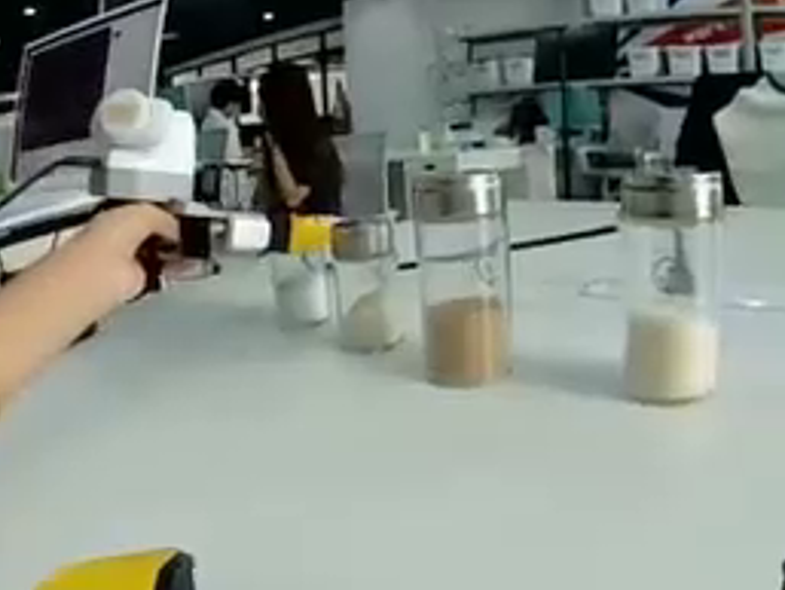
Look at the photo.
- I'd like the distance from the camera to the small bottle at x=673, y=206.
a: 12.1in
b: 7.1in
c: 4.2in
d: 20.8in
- a: 12.1in
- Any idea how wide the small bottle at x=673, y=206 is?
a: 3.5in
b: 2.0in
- b: 2.0in
